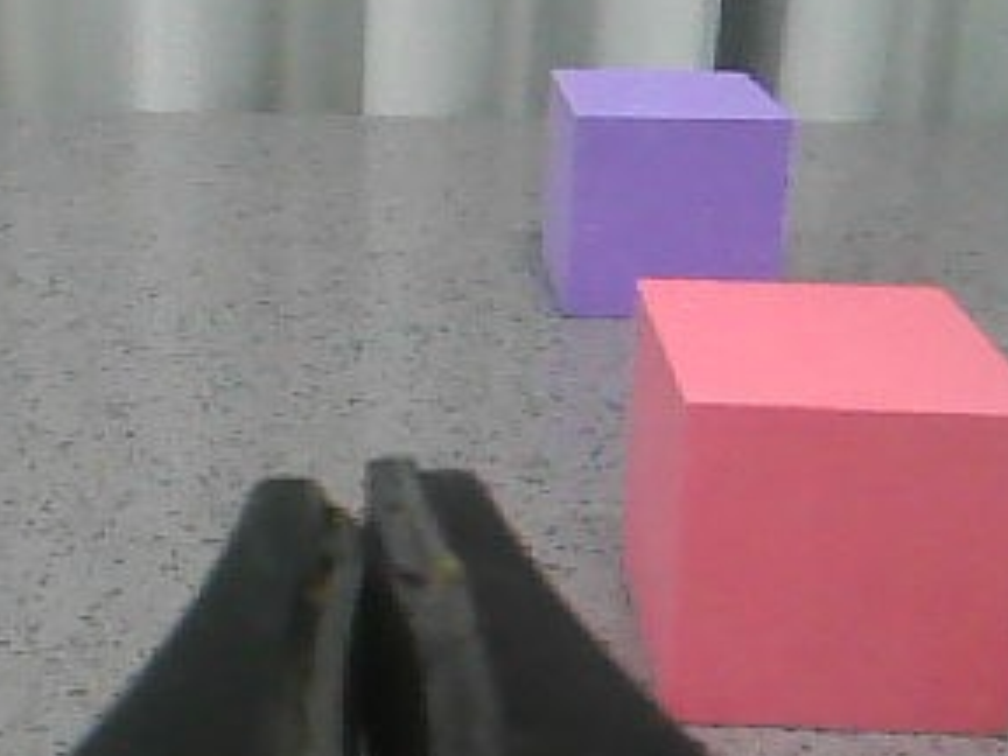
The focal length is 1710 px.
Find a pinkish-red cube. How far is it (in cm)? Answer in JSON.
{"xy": [838, 453], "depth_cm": 28.1}
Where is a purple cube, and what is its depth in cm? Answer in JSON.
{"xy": [670, 162], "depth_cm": 47.4}
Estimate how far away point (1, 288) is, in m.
0.50
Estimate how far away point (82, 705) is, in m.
0.30
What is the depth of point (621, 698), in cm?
8.6
